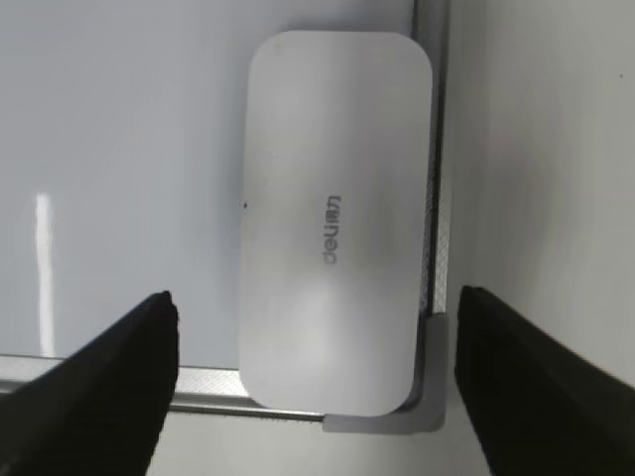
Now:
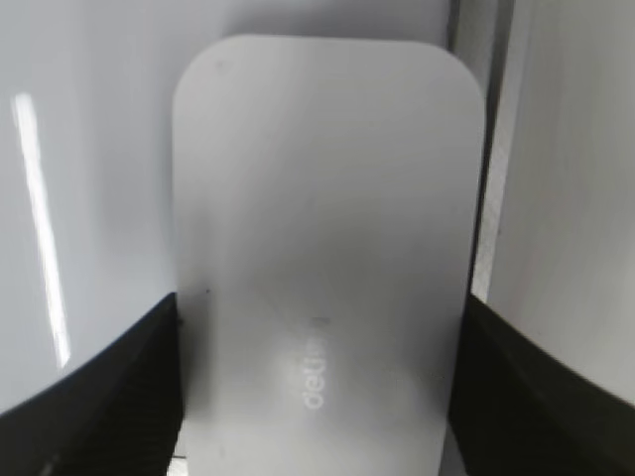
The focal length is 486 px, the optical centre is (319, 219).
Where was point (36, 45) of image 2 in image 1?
[139, 58]
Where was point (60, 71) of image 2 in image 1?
[154, 75]
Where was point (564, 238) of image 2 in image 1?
[509, 187]
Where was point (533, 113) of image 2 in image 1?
[477, 97]
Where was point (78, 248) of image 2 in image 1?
[154, 202]
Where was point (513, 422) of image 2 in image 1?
on the gripper
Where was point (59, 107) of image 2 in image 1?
[151, 99]
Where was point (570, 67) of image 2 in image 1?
[499, 65]
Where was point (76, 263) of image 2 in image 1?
[151, 214]
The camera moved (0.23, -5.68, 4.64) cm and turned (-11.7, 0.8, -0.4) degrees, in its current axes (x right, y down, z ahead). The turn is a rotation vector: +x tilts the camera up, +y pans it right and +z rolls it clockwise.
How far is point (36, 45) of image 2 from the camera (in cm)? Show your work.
Match in image 1: (139, 58)
Lens distortion: small
Without the rotation = (139, 58) rotated by (11.7, -0.8, 0.4) degrees = (115, -65)
Shift in y = -65 - 45 = -110 px
Pixels from centre = -65 - 219 = -284 px
Depth = (focal length * move down - pixels from centre * move ahead) / shift = (486 * (-5.68) - (-284) * 4.64) / (-110) = (-2760.48 - (-1317.76)) / (-110) = -1442.72 / (-110) = 13.1 cm
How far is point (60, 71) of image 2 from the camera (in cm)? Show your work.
Match in image 1: (154, 75)
Lens distortion: small
Without the rotation = (154, 75) rotated by (11.7, -0.8, 0.4) degrees = (133, -44)
Shift in y = -44 - 71 = -115 px
Pixels from centre = -44 - 219 = -263 px
Depth = (focal length * move down - pixels from centre * move ahead) / shift = (486 * (-5.68) - (-263) * 4.64) / (-115) = (-2760.48 - (-1220.32)) / (-115) = -1540.16 / (-115) = 13.4 cm
